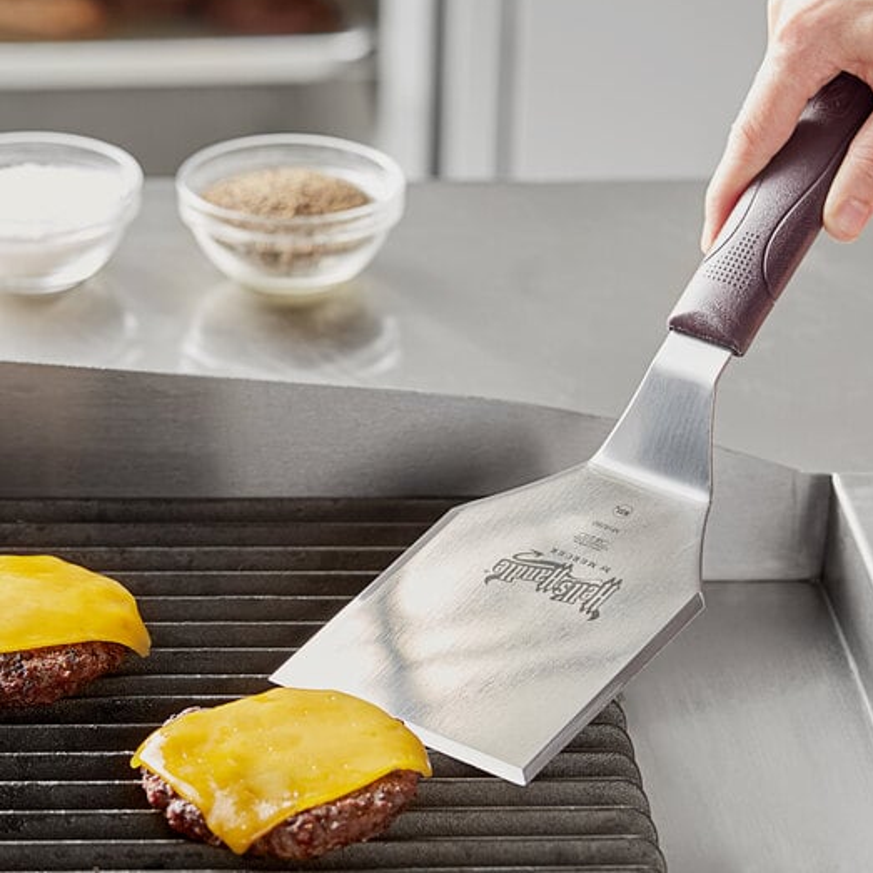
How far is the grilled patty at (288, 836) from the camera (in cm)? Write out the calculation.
Opposite edges: (143, 792), (416, 792)
Actual size ≈ 9.7 cm
Apparent size = 416 - 143 = 273 px
Focal length ≈ 3040 px
Depth = focal length · actual size / apparent size = 3040 · 9.7 / 273 = 108.0 cm
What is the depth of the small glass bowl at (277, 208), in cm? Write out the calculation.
Opposite edges: (178, 211), (403, 211)
Actual size ≈ 10.2 cm
Apparent size = 403 - 178 = 225 px
Depth = focal length · actual size / apparent size = 3040 · 10.2 / 225 = 137.8 cm
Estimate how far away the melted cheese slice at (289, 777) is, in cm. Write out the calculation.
Opposite edges: (155, 806), (422, 742)
Actual size ≈ 9.8 cm
Apparent size = √((422 - 155)² + (806 - 742)²) = 275 px
Depth = focal length · actual size / apparent size = 3040 · 9.8 / 275 = 108.3 cm
